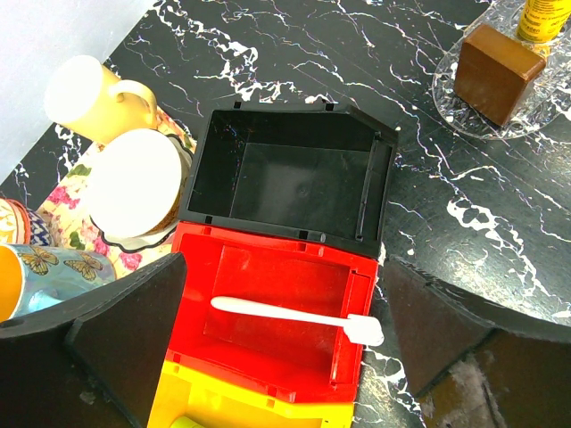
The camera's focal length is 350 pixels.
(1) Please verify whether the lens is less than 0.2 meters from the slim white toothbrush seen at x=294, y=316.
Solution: No
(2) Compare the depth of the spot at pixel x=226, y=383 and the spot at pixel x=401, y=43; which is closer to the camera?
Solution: The spot at pixel x=226, y=383
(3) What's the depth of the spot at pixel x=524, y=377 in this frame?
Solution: Approx. 0.062 meters
